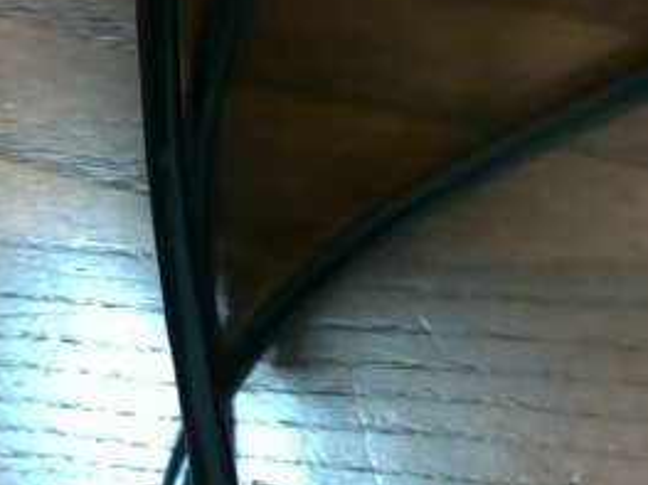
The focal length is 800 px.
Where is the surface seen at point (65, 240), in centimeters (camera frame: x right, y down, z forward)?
(-3.5, 0.0, 10.5)

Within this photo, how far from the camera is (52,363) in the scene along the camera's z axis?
0.111m

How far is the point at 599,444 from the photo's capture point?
116 millimetres

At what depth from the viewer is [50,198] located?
0.103 metres

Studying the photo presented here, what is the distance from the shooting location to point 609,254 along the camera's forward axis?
0.107m

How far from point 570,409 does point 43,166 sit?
0.079 meters

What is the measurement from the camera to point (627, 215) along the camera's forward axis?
0.106 m

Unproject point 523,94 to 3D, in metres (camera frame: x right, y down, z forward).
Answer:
(0.023, -0.017, 0.101)

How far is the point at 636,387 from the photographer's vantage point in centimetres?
11.4

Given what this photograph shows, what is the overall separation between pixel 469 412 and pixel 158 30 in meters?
0.066

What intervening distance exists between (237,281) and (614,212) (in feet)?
0.158

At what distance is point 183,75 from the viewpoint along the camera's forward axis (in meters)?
0.099

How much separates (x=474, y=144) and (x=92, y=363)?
60 millimetres

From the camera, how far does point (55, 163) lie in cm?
10.2

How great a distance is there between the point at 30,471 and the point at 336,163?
0.066 metres

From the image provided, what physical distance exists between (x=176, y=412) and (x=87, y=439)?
15 millimetres

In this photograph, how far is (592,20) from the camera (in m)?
0.098

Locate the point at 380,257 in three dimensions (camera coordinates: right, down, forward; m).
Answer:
(0.007, 0.002, 0.107)
